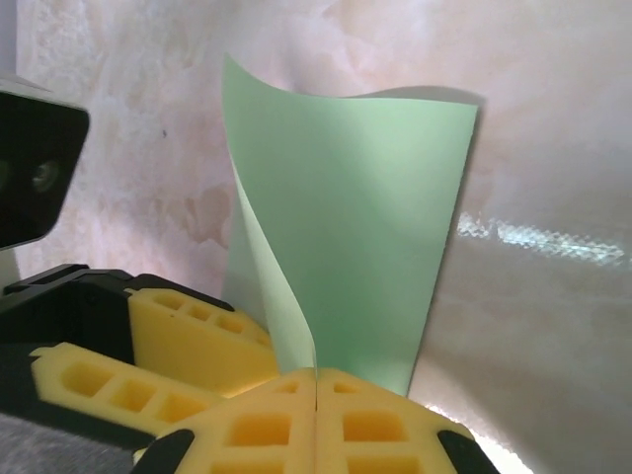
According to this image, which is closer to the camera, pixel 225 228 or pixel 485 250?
pixel 485 250

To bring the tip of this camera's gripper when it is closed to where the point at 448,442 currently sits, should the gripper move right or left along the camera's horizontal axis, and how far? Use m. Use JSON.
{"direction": "right", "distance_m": 0.020}

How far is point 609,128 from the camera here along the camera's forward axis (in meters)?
0.07

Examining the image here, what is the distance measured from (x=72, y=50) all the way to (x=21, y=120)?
0.31 meters

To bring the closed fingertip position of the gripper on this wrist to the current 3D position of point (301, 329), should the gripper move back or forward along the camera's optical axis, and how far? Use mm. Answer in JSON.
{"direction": "forward", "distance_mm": 28}

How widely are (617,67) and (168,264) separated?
0.640 feet

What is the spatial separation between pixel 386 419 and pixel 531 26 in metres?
0.09

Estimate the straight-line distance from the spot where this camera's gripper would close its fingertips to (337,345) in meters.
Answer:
0.03

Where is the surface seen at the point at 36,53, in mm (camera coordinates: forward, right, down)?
(411, -300, -201)

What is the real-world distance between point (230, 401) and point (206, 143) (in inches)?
5.22

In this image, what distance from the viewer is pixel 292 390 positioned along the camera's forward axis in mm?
80

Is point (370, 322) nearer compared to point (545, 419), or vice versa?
point (545, 419)

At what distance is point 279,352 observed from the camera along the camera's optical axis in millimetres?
129

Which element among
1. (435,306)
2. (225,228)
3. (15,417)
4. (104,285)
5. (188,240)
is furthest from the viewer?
(188,240)

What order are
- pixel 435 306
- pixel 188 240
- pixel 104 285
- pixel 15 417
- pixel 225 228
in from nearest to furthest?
pixel 15 417 < pixel 435 306 < pixel 104 285 < pixel 225 228 < pixel 188 240

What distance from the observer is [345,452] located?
0.06m

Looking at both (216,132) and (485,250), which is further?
(216,132)

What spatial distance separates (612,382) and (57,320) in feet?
0.49

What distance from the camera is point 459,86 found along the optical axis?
96 millimetres

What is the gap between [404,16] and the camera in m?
0.11

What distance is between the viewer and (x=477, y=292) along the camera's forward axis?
0.307 ft

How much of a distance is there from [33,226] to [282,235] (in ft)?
0.24

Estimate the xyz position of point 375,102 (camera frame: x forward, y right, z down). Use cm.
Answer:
(11.3, 1.7, -4.1)

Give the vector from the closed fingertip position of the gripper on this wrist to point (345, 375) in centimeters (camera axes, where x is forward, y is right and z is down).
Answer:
(-0.9, 0.6, -0.6)

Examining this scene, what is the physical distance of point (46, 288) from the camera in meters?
0.12

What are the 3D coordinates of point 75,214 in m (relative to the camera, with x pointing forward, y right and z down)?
(0.321, -0.201, -0.022)

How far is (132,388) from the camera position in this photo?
92 millimetres
